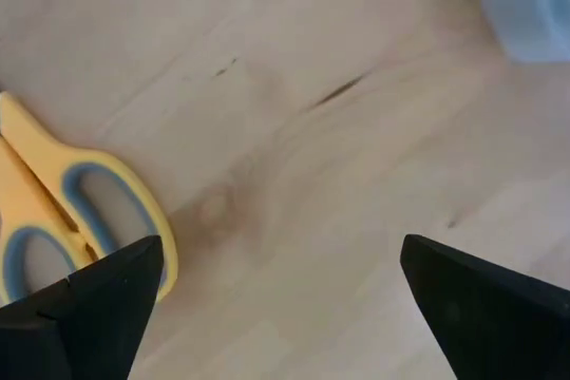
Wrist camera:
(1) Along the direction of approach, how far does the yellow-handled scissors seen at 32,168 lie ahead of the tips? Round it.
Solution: 0.03 m
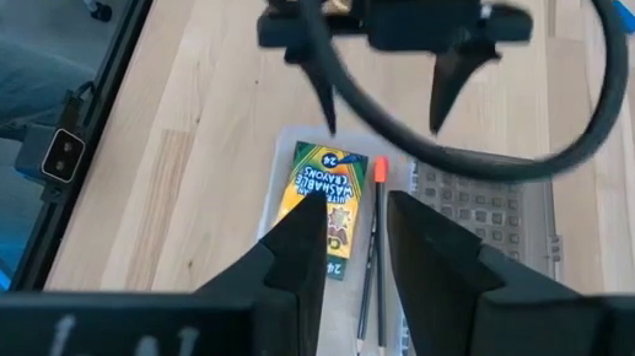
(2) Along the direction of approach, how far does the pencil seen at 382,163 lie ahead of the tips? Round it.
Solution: 0.26 m
